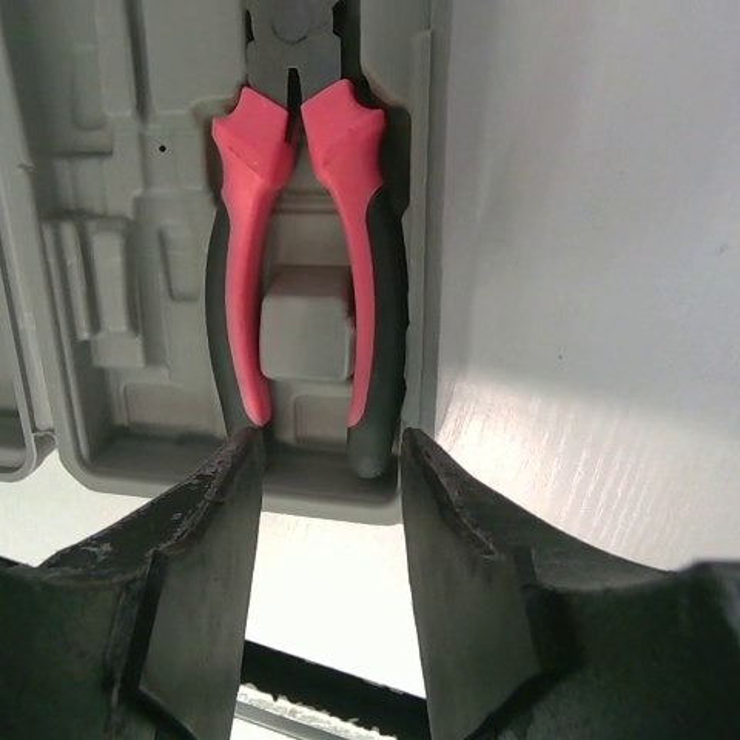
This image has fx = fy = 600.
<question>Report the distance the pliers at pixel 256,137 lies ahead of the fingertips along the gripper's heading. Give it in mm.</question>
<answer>58 millimeters</answer>
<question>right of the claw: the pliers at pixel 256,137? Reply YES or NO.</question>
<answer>NO</answer>
